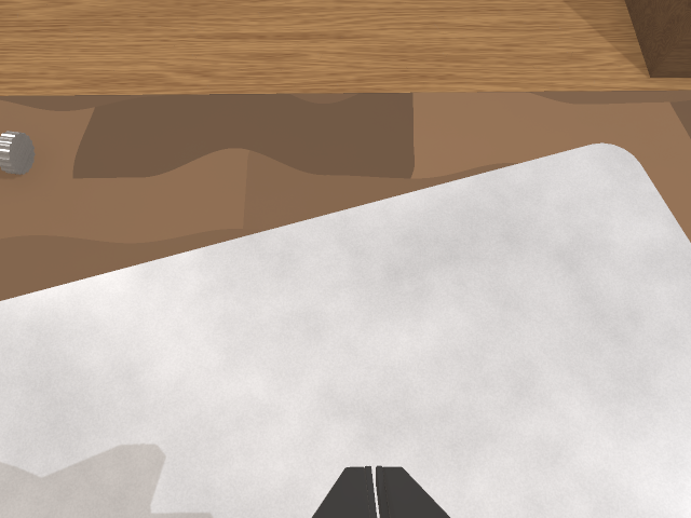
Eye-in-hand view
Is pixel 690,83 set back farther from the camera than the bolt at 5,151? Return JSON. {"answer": true}
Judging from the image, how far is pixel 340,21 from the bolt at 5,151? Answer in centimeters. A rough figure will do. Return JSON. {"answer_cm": 113}
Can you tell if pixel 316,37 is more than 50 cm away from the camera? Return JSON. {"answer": true}
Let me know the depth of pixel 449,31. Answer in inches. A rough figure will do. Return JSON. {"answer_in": 48}
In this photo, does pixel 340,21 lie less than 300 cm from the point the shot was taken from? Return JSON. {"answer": true}
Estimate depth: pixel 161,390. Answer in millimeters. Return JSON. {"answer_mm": 202}
